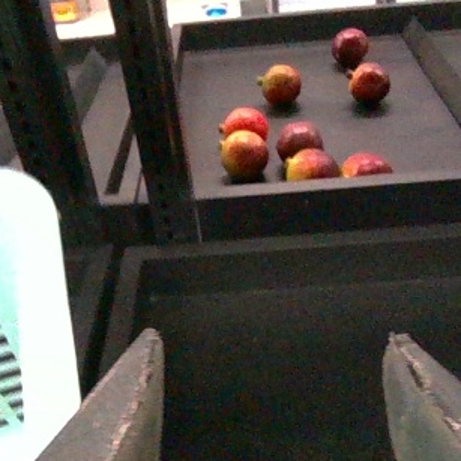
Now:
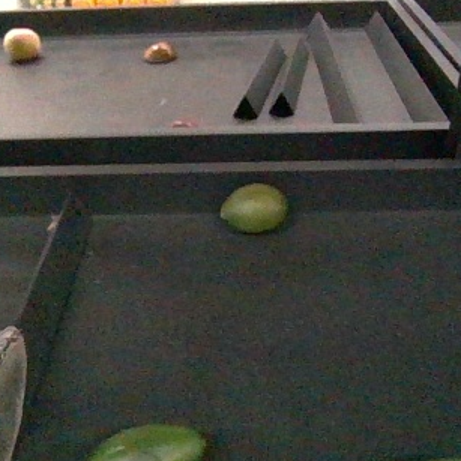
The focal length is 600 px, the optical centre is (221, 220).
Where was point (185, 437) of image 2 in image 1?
out of view
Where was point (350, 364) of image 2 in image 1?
out of view
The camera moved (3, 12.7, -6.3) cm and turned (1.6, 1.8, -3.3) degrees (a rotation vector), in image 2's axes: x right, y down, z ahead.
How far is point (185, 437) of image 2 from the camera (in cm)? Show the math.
Match in image 1: out of view, so can't triangulate
Depth by eye: about 51.3 cm
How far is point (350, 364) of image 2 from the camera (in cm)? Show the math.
Match in image 1: out of view, so can't triangulate
Depth by eye: about 63.6 cm
